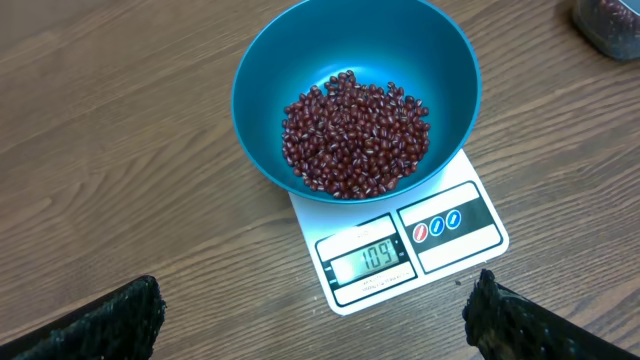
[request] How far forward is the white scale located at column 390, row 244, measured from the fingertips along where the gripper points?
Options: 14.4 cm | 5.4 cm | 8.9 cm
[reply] 14.4 cm
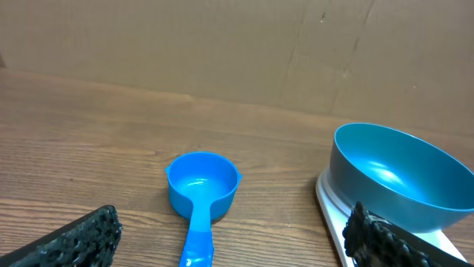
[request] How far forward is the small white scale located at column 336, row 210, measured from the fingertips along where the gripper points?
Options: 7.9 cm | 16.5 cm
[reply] 16.5 cm
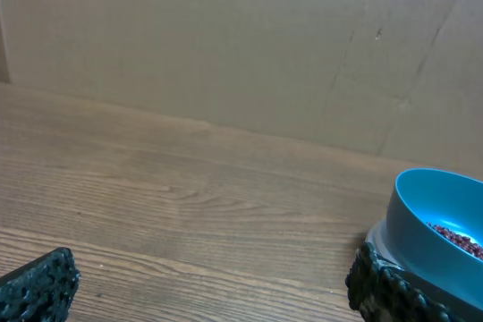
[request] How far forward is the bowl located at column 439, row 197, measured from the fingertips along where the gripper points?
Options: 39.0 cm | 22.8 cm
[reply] 22.8 cm
